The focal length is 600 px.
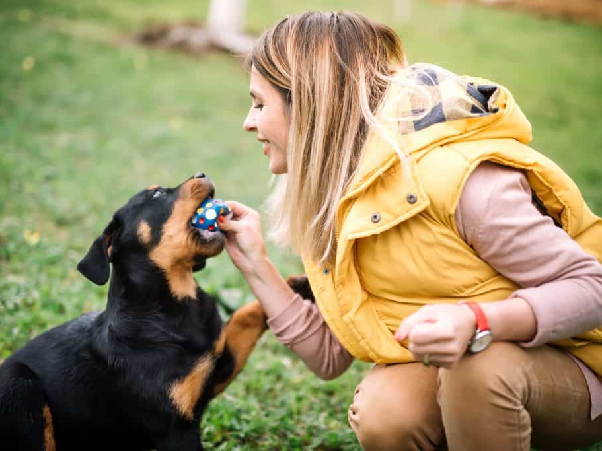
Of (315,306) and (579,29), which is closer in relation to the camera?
(315,306)

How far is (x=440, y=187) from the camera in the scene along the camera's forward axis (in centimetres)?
193

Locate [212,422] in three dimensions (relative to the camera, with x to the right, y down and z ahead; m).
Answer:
(-0.45, 1.00, 3.03)

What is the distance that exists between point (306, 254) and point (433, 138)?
769mm

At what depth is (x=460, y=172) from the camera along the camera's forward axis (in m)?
1.91

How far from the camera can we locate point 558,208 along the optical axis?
2073 mm

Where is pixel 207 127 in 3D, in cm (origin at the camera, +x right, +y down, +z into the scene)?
(-123, -129, 787)

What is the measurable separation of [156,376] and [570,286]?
1699 mm

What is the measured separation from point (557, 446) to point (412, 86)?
1443mm

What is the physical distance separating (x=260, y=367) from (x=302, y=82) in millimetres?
1917

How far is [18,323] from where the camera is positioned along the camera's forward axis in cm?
350

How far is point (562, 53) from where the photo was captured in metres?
13.4

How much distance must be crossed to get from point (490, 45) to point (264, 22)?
506 cm

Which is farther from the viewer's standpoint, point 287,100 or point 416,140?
point 287,100

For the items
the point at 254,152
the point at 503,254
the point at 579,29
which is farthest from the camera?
the point at 579,29

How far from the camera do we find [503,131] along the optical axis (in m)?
2.07

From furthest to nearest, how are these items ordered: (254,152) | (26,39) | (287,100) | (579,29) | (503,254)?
1. (579,29)
2. (26,39)
3. (254,152)
4. (287,100)
5. (503,254)

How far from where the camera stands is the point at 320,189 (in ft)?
7.91

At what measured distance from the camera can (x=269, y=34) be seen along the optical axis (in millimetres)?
2420

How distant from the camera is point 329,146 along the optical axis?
2348 millimetres

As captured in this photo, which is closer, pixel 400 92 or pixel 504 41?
pixel 400 92

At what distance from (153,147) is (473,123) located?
5.50m

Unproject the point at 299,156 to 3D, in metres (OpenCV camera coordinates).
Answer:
(-0.01, -0.28, 2.38)
